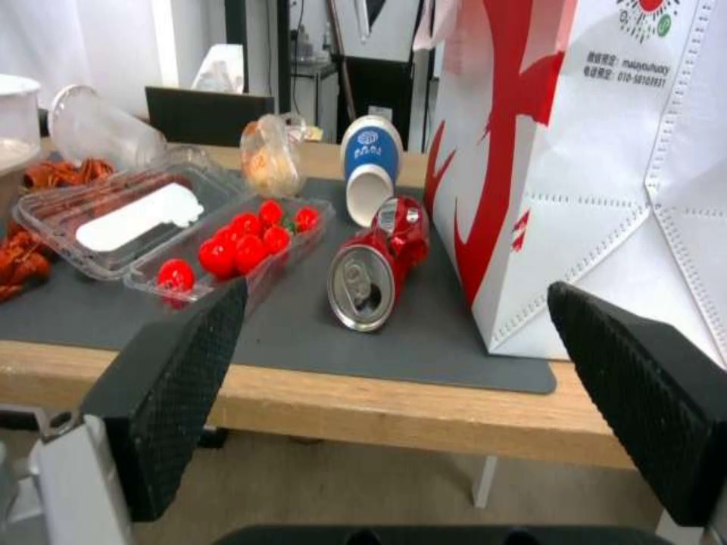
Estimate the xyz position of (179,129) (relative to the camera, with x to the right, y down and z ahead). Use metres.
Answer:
(-0.373, -0.217, 0.736)

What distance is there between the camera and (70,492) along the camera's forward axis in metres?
0.061

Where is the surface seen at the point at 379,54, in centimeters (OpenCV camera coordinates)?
(9.8, -115.8, 259.2)

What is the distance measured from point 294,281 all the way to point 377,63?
8.299 ft

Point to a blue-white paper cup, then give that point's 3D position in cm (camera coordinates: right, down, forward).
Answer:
(369, 170), at (0.6, -9.2, 44.2)

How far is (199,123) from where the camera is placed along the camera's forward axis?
732 millimetres

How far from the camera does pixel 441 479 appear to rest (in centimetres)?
113.8

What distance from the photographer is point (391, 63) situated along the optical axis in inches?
102.33

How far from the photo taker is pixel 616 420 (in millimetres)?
91

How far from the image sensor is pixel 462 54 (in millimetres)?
374

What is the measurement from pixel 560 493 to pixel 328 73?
1.890 m

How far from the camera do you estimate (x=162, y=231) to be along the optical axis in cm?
37.4

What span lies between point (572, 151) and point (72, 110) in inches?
24.73

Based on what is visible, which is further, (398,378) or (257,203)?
(257,203)

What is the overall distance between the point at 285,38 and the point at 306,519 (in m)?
1.227

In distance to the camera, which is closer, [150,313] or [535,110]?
[535,110]

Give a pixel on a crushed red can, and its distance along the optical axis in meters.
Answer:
(376, 260), 0.281 meters

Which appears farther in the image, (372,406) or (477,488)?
(477,488)

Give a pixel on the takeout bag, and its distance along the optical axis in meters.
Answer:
(599, 152), 0.230 meters

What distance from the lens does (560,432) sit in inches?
9.04
